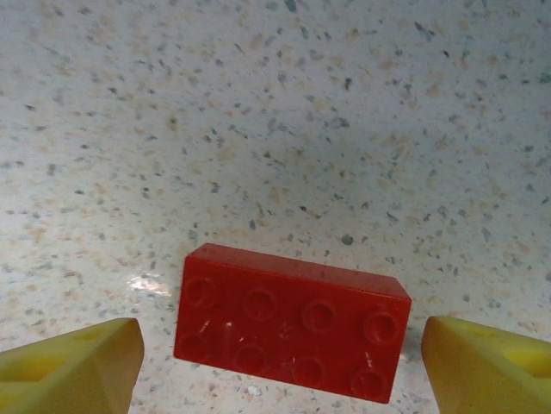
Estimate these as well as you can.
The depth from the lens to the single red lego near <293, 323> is 9.2 centimeters.
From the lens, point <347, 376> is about 9.1 centimeters away.
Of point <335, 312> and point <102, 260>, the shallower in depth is point <335, 312>.
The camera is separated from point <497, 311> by 10.5 centimeters.
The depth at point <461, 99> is 10.0 centimeters.
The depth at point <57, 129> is 11.5 centimeters.
